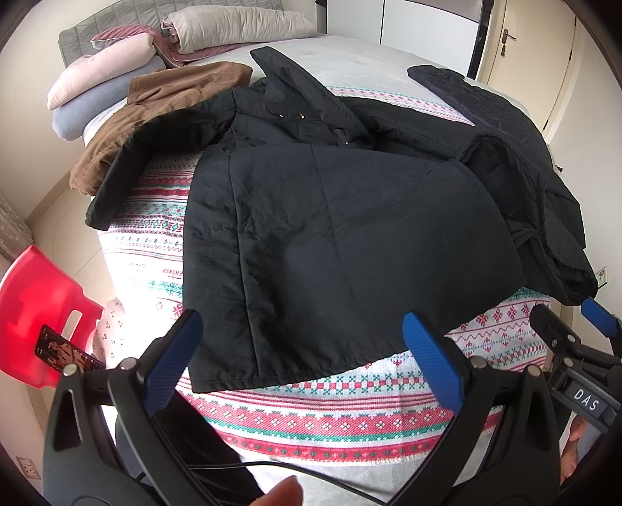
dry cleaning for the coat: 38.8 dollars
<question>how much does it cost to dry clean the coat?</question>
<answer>dry cleaning the coat costs 38.8 dollars.</answer>
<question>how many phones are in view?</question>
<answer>there's one phone in view.</answer>
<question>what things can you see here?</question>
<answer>black coat, bed, pillows, brown cloth, red plastic seat, phone, door</answer>
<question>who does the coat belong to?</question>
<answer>i can't tell from the photo who owns the coat.</answer>
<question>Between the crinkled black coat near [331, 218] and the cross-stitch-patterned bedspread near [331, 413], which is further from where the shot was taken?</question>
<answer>The crinkled black coat</answer>
